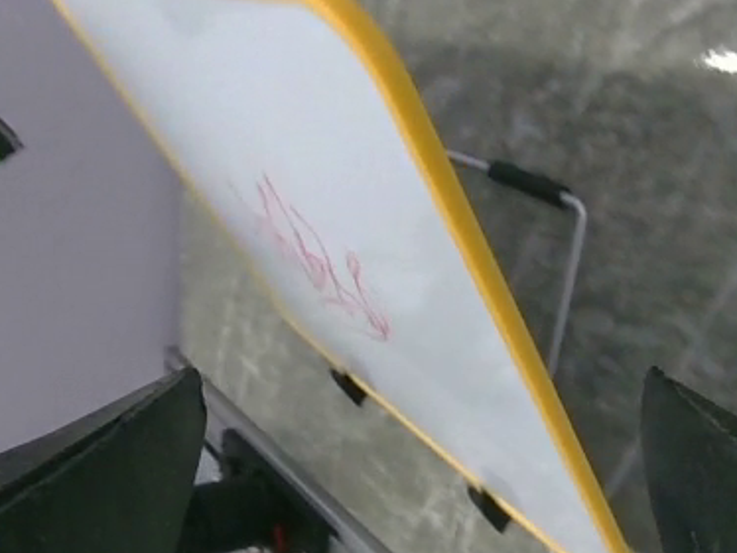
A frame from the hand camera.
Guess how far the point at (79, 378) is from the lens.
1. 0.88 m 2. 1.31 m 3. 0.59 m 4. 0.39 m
1
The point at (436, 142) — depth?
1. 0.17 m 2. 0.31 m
1
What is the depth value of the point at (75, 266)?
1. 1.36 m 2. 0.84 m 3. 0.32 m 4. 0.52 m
2
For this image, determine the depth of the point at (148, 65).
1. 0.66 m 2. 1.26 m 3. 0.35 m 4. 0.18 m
3
